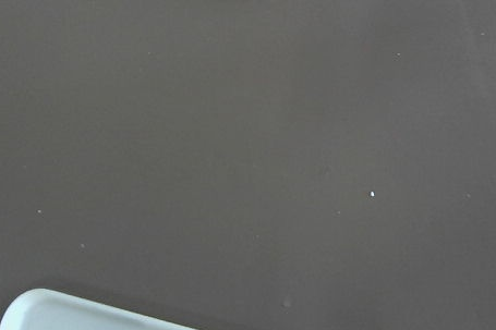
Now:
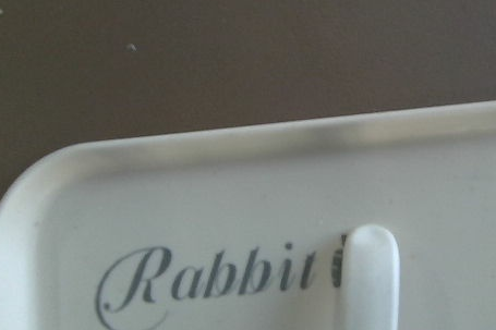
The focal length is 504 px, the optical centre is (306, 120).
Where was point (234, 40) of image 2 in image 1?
[121, 258]
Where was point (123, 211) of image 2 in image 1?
[56, 320]
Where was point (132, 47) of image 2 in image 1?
[83, 246]
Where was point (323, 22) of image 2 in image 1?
[157, 262]
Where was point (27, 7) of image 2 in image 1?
[51, 214]
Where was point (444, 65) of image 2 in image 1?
[197, 301]
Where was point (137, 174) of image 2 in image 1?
[65, 306]
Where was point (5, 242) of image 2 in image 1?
[10, 319]
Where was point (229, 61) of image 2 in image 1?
[116, 267]
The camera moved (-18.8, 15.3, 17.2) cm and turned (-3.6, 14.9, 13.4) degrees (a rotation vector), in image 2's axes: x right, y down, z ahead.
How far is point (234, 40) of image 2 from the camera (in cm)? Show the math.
Same point in image 1: (121, 258)
Lens distortion: small
With the camera's turn undone = (121, 258) rotated by (3.6, -14.9, -13.4) degrees = (0, 300)
Parallax in y = 300 - 40 = 260 px
Pixels from centre = 300 - 120 = 180 px
Depth = (focal length * move down - pixels from centre * move ahead) / parallax = (504 * 15.3 - 180 * 17.2) / 260 = (7711.2 - 3096) / 260 = 4615.2 / 260 = 17.8 cm
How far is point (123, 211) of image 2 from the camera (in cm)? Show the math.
Same point in image 1: (56, 320)
Lens distortion: small
With the camera's turn undone = (56, 320) rotated by (3.6, -14.9, -13.4) degrees = (-61, 391)
Parallax in x = -61 - 123 = -184 px
Pixels from centre = -61 - 306 = -367 px
Depth = (focal length * move right - pixels from centre * move ahead) / parallax = (504 * (-18.8) - (-367) * 17.2) / (-184) = (-9475.2 - (-6312.4)) / (-184) = -3162.8 / (-184) = 17.2 cm
